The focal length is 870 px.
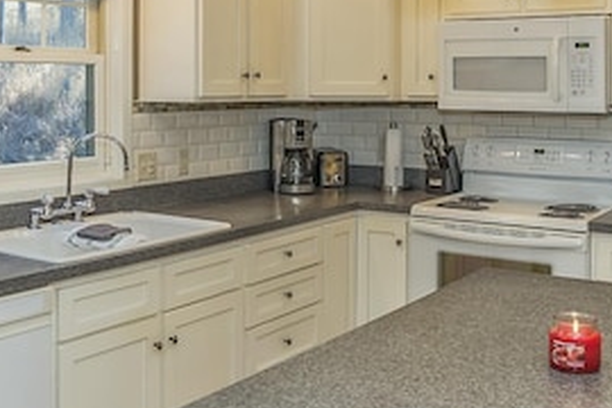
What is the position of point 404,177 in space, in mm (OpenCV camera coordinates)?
(502, -140, 4493)

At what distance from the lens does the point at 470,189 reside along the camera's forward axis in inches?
168

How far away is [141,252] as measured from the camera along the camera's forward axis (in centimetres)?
283

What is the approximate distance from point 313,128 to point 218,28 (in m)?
1.14

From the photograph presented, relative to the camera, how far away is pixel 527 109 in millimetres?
3789

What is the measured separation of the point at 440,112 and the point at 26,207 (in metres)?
2.11

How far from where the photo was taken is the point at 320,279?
149 inches

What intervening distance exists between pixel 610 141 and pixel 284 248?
1583 millimetres

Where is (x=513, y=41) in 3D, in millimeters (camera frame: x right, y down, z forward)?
(903, -708, 3772)

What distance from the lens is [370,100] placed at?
414 cm

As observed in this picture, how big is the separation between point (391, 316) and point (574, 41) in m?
2.06

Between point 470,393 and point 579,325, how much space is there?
0.27 meters

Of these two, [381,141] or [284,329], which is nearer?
[284,329]

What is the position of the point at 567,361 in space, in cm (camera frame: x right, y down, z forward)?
(47, 28, 164)

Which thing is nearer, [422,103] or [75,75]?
[75,75]

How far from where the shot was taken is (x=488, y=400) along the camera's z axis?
59.9 inches

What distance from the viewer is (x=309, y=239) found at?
145 inches

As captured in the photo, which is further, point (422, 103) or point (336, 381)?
point (422, 103)

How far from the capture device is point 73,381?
267 centimetres

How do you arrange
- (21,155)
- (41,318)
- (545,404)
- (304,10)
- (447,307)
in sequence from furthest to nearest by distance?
1. (304,10)
2. (21,155)
3. (41,318)
4. (447,307)
5. (545,404)

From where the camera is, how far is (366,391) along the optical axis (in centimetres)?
155

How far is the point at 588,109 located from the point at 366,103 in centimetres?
112

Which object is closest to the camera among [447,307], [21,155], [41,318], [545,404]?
[545,404]
